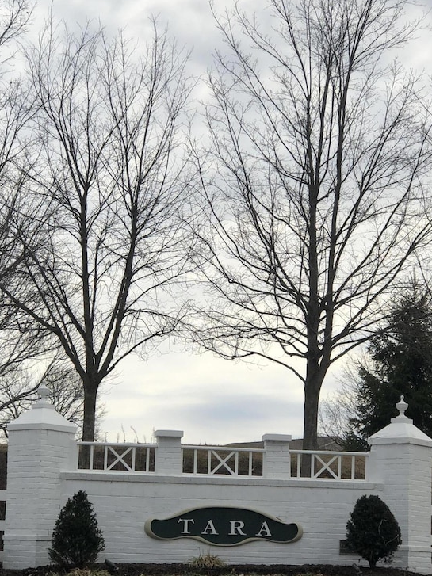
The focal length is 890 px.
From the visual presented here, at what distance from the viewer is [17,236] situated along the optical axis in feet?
49.3

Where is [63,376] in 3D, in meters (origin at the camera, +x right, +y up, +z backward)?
(-4.65, -2.70, -27.13)

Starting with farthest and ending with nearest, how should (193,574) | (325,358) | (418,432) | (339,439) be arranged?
(339,439), (325,358), (418,432), (193,574)

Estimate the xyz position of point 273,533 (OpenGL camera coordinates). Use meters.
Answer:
(0.96, -4.13, -14.90)

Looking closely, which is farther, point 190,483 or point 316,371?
point 316,371

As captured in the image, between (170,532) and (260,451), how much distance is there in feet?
6.79

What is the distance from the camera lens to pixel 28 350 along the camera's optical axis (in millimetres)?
22069

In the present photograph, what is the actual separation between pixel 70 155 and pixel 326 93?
5800mm

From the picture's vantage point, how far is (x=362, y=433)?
35.3 m

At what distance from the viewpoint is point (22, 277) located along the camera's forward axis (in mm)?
18581

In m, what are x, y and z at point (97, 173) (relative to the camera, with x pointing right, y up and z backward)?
(-2.65, 2.56, -19.94)

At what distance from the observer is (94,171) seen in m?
19.8

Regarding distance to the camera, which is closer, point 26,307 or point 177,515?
point 177,515

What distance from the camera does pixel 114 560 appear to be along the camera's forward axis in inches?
571

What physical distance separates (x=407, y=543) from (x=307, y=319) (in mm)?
5343

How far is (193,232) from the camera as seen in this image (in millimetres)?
19737

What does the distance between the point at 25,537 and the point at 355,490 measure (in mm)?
5553

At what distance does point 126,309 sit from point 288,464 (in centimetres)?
602

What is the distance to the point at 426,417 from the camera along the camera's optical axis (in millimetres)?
33922

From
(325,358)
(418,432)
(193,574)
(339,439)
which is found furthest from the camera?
(339,439)

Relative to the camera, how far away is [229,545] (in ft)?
48.1

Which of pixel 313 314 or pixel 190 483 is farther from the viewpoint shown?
pixel 313 314

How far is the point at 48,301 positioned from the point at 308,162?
6563mm
